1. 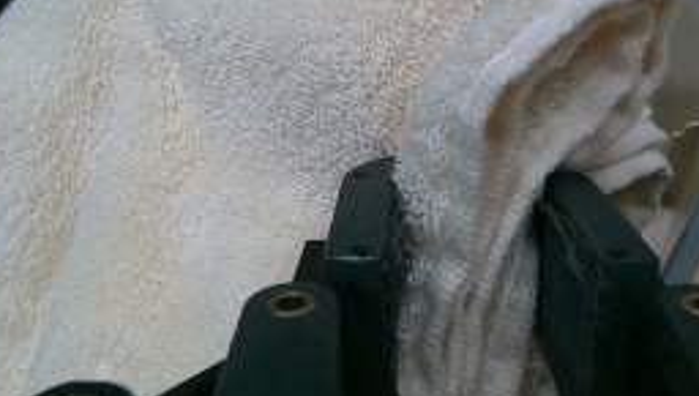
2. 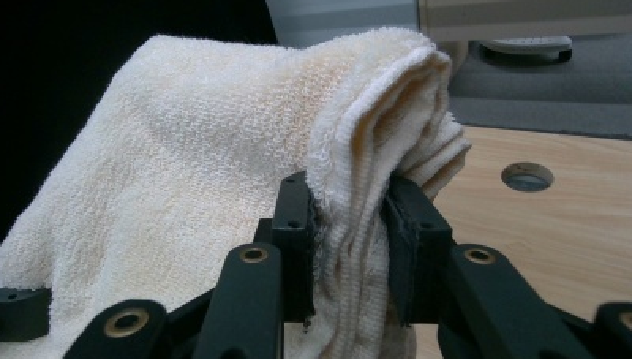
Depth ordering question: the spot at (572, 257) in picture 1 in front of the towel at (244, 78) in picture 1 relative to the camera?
Yes
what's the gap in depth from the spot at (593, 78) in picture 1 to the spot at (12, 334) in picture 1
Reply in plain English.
It's 5.8 centimetres farther away.
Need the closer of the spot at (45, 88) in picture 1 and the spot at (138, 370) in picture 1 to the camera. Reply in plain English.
Pretty sure it's the spot at (138, 370) in picture 1.
